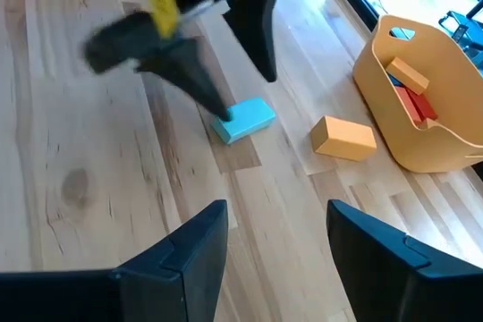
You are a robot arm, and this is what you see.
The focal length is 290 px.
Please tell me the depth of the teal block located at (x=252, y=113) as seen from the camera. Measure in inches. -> 11.2 in.
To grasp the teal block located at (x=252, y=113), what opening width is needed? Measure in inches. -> 1.2 in.
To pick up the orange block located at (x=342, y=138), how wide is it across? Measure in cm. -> 3.8 cm.
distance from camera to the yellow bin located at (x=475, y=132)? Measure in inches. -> 14.6 in.
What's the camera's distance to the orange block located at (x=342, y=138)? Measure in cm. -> 29.3 cm.
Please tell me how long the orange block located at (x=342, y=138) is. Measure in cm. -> 6.8 cm.
